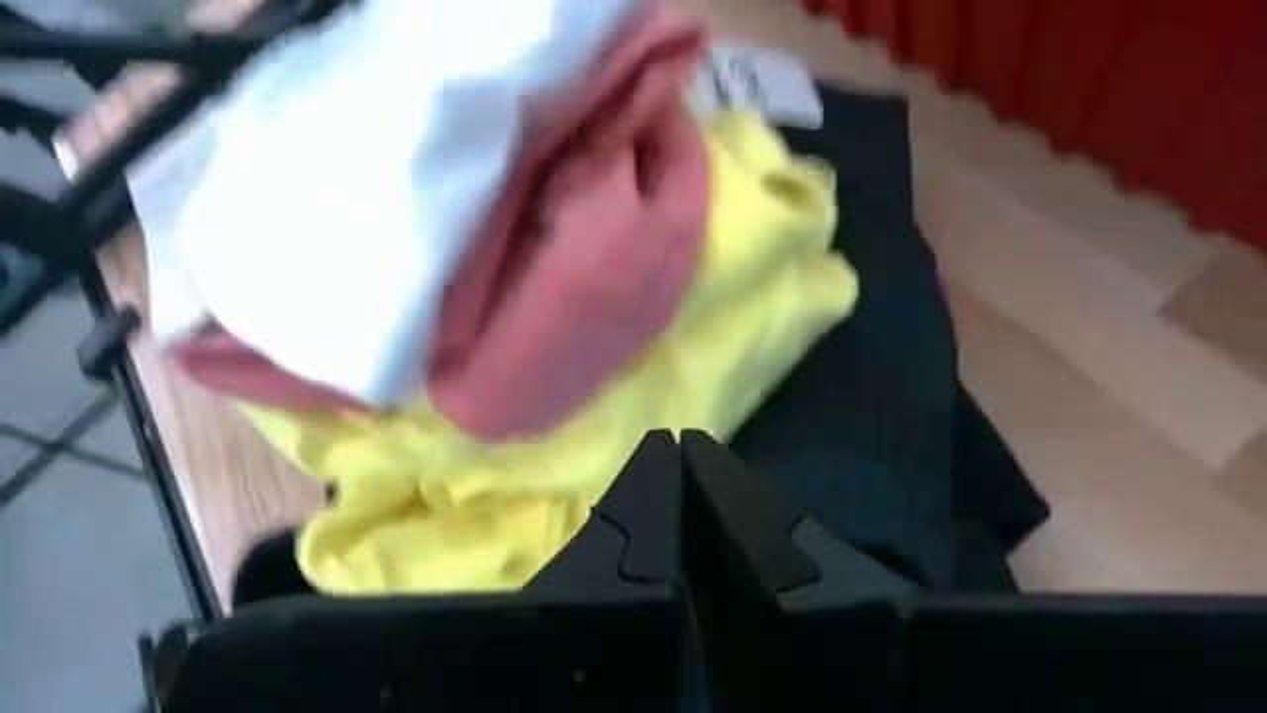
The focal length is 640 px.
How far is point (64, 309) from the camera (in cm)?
52.5
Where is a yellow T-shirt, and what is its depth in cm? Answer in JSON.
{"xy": [460, 525], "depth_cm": 19.4}
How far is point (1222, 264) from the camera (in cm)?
26.3
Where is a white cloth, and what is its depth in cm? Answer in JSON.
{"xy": [331, 151], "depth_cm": 14.5}
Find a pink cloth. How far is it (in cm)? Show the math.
Pixel: (579, 268)
Endpoints: (506, 188), (689, 277)
Apparent size = √((689 - 506)² + (277 - 188)²) = 203 px
Actual size ≈ 4.7 cm
Distance = focal length × actual size / apparent size = 640 × 4.7 / 203 = 14.8 cm
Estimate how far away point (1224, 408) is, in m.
0.250
